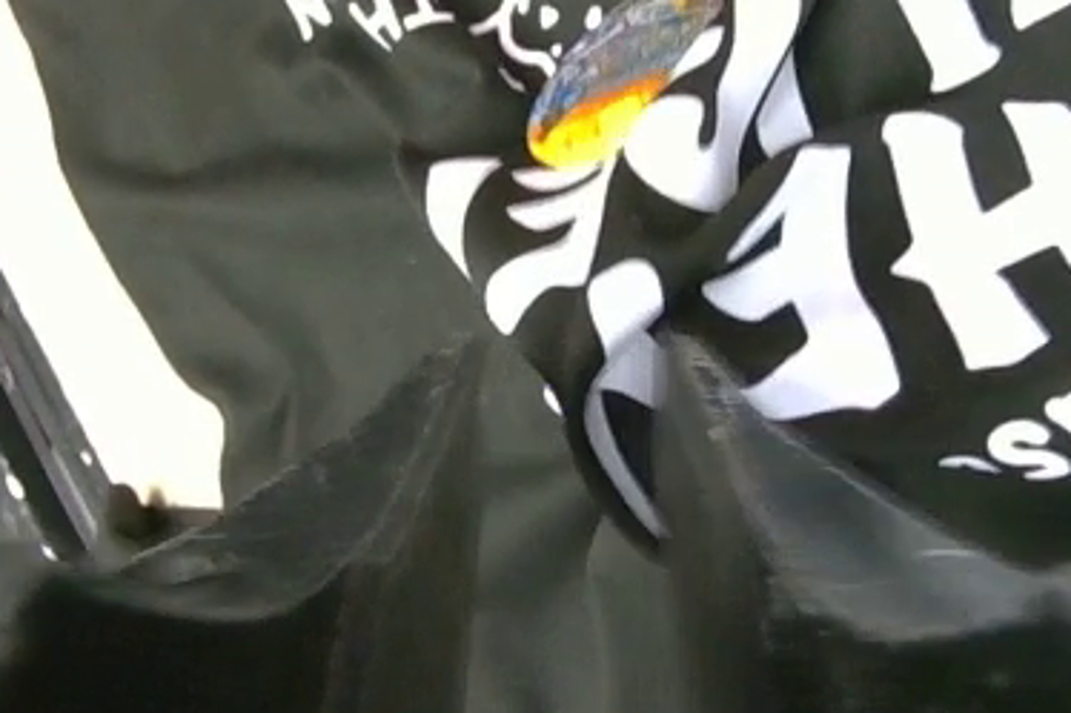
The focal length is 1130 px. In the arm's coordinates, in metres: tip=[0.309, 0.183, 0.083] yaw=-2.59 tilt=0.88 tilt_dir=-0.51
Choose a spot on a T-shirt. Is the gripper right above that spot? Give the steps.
T-shirt: at (1049, 184)
Where the gripper would land: (586, 351)
Error right in the picture ≈ 0.050 m
Error up in the picture ≈ 0.021 m
Picture right, in the arm's axes = (cos(yaw), sin(yaw)) = (cos(-2.59), sin(-2.59)) = (-0.852, -0.524)
Picture up, in the arm's axes = (-sin(yaw), cos(yaw)) = (0.524, -0.852)
Move = error right * picture right + error up * picture up = 0.050 * (-0.852, -0.524) + 0.021 * (0.524, -0.852) = (-0.032, -0.044) m
Target = tip + move = (0.309, 0.183) + (-0.032, -0.044) = (0.277, 0.139) m
Length of the move = sqrt((-0.032)^2 + (-0.044)^2) = 0.054 m
Lined up (within 0.02 m)? 0.054 >= 0.02, so no
